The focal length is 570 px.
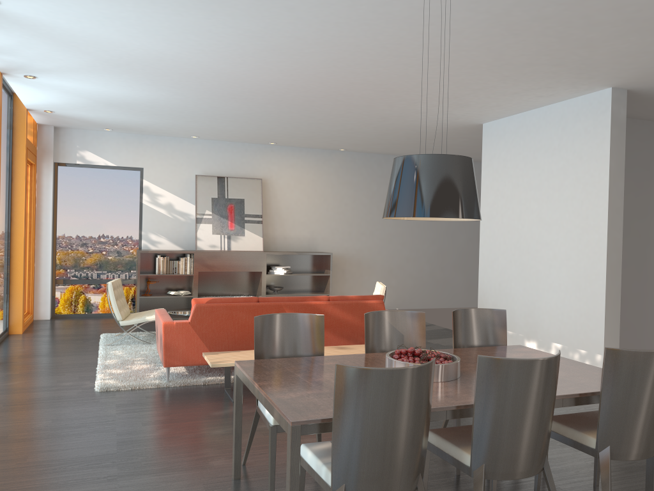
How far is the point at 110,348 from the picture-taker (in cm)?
693

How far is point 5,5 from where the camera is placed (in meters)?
4.23

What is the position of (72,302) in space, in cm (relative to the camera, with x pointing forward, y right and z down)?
(954, -429, 105)

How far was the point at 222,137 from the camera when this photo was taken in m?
9.92

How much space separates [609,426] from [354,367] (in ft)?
4.94

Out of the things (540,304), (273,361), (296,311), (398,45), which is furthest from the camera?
(540,304)

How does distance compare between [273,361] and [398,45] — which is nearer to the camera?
[273,361]

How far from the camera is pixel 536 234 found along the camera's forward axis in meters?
7.08

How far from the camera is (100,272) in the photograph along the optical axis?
31.8 feet

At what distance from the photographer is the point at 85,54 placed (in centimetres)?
536

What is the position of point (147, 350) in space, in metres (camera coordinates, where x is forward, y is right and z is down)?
(6.83, -2.16, 1.33)

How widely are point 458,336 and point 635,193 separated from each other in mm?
4844

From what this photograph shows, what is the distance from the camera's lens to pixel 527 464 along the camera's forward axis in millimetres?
2632

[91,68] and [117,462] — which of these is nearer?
[117,462]

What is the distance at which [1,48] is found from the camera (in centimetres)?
527

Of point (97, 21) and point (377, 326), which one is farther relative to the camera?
point (97, 21)

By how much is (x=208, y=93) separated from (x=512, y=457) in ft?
18.0

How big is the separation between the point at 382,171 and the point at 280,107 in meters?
4.43

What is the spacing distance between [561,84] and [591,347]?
9.42 feet

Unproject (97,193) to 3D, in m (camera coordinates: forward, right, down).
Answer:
(9.64, -3.91, -0.80)

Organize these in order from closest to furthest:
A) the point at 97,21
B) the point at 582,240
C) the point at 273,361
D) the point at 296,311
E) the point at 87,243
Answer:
the point at 273,361 < the point at 97,21 < the point at 296,311 < the point at 582,240 < the point at 87,243

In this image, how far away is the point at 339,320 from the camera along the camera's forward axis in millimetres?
5962

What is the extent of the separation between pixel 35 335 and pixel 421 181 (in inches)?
268
